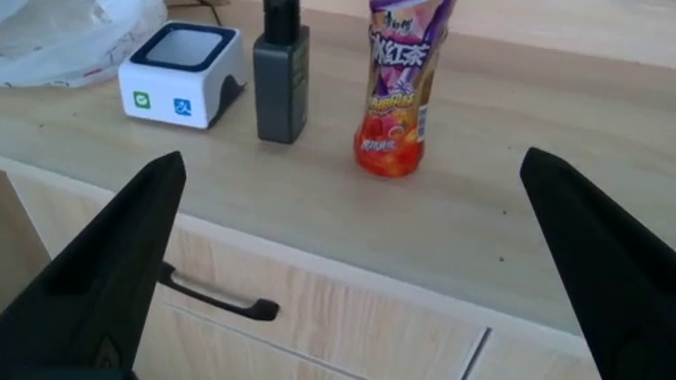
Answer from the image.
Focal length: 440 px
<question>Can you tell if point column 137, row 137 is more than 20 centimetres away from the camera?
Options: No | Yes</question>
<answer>Yes</answer>
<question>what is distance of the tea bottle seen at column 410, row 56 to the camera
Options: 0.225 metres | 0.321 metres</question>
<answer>0.321 metres</answer>
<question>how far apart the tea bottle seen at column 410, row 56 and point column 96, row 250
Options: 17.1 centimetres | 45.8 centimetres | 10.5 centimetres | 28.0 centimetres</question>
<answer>28.0 centimetres</answer>
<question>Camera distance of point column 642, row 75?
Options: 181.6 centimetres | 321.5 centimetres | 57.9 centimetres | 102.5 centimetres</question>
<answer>57.9 centimetres</answer>
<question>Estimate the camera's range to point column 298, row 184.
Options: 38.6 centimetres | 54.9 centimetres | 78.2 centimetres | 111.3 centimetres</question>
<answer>38.6 centimetres</answer>
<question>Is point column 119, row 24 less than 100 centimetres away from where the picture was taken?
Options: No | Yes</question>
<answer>Yes</answer>
